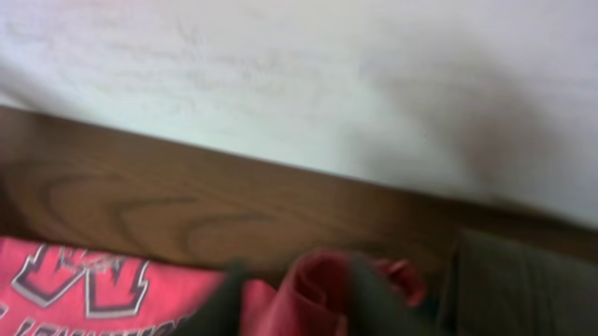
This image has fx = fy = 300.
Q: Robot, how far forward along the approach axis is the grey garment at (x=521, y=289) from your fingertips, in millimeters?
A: about 52 millimeters
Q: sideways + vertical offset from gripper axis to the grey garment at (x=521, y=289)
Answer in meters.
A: 0.125 meters to the right, 0.060 meters down
